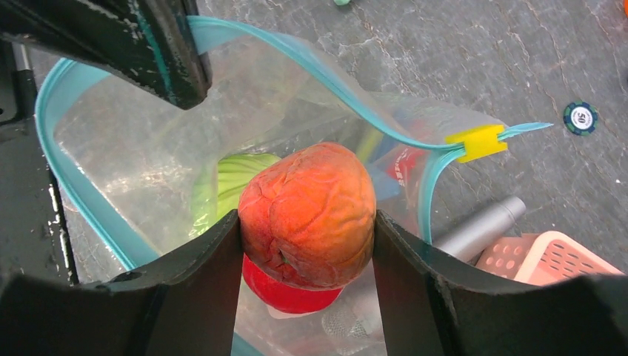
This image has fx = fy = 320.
how far away is the spot at column 339, row 326 from the camera in this shot
Give it in cm. 28.4 cm
how far away is the zip-top bag at pixel column 134, row 148 from the camera in this shot
Give it in cm. 31.7 cm
how far away is the spot at column 172, row 21 from the camera in this shot
Give it in cm. 8.4 cm
how far away is the spot at column 326, row 300 from the camera in this shot
Give it in cm. 19.4 cm
how far away is the spot at column 502, row 119 from the camera in this shot
Give it in cm. 35.8 cm
